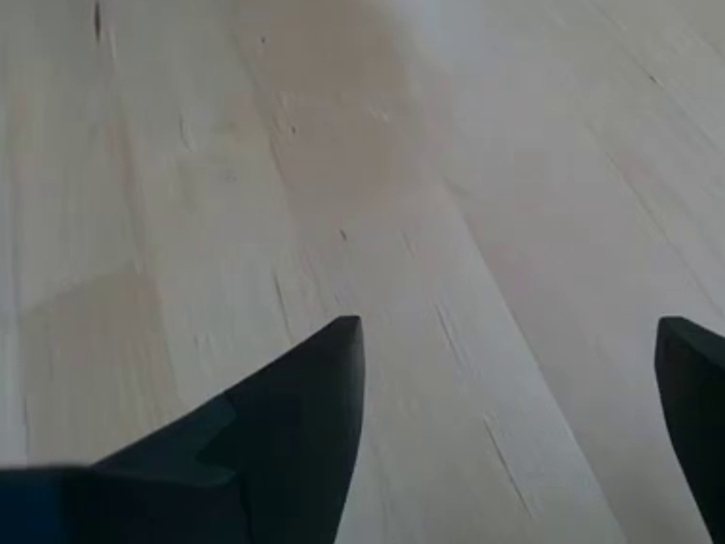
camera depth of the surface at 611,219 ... 16.2 centimeters
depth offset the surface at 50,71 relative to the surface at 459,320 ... 9.8 centimeters
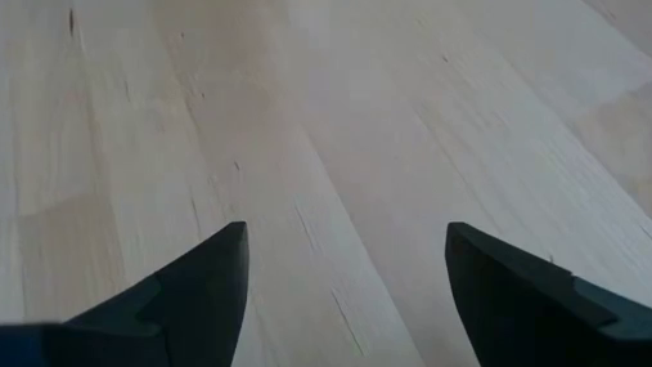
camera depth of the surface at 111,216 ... 18.2 centimeters
